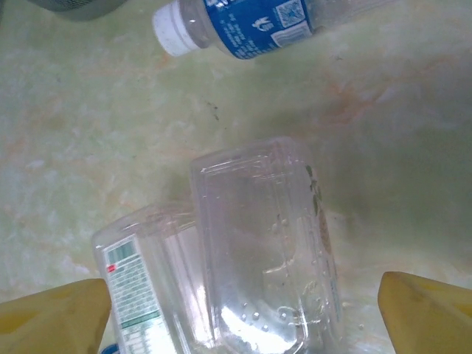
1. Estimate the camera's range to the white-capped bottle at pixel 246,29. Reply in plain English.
The range from the camera to the white-capped bottle at pixel 246,29 is 14.7cm.
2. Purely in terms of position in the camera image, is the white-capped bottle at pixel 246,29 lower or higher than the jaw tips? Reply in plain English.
The white-capped bottle at pixel 246,29 is higher in the camera image.
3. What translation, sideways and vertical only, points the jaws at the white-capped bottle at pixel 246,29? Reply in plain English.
You point straight at the white-capped bottle at pixel 246,29 after moving 0.3cm to the right and 8.0cm up.
